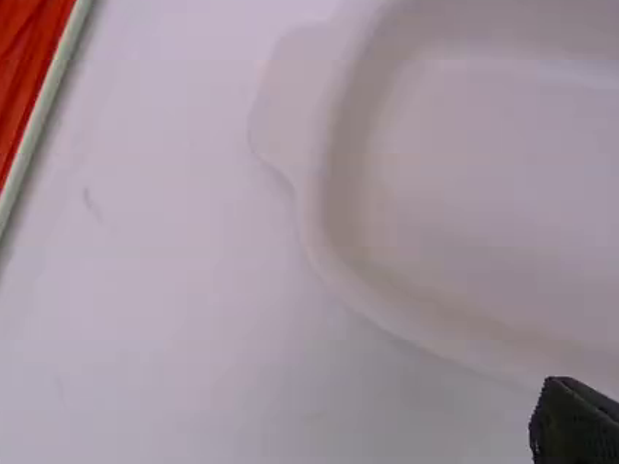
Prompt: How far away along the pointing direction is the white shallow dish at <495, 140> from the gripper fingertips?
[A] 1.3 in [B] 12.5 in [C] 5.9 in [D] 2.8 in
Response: C

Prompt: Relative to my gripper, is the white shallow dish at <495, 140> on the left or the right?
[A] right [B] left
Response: A

